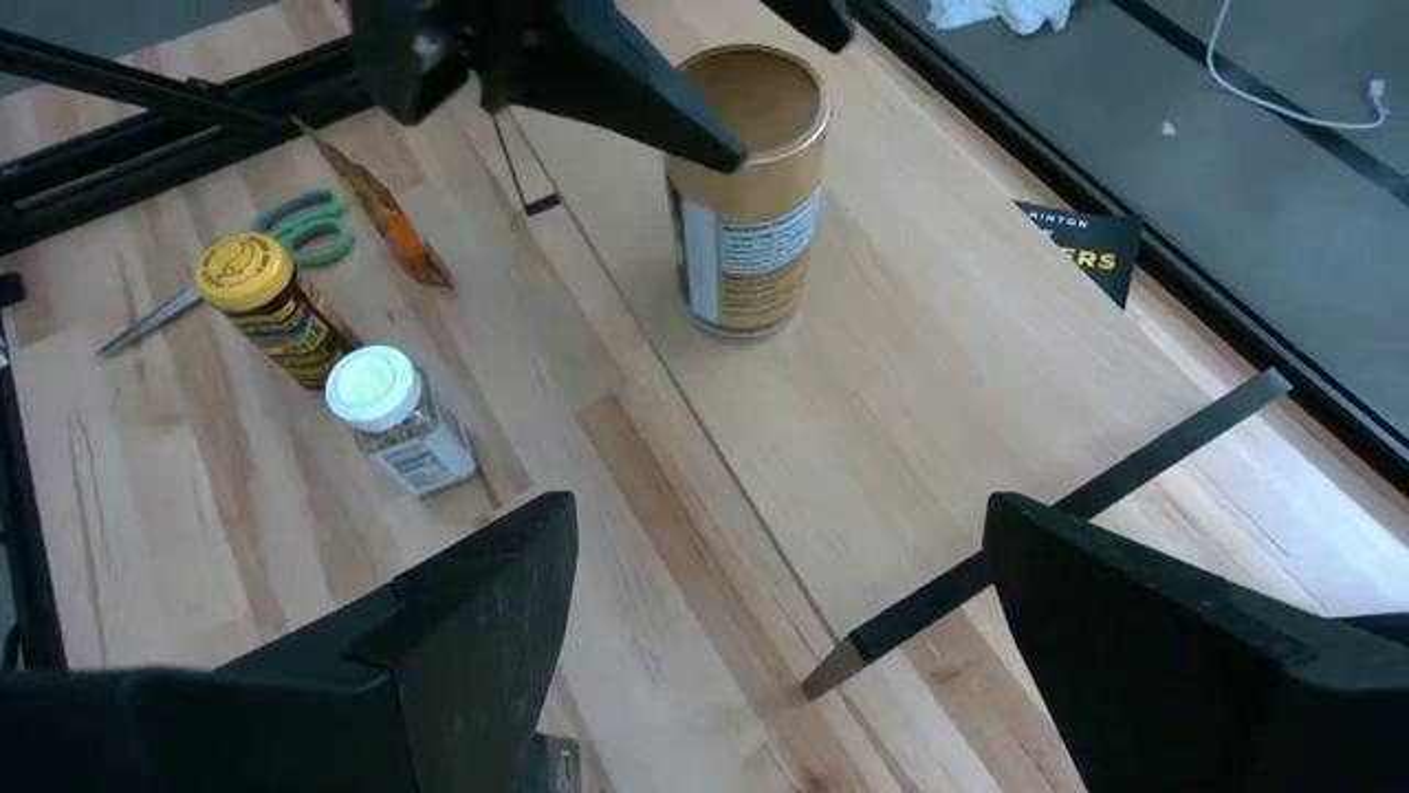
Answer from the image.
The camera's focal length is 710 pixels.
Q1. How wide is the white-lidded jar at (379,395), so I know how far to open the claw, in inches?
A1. 1.8 in.

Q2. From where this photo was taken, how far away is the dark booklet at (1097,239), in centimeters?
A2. 49.8 cm.

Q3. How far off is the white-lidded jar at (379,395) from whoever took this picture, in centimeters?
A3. 35.8 cm.

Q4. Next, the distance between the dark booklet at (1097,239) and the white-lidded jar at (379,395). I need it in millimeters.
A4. 473 mm.

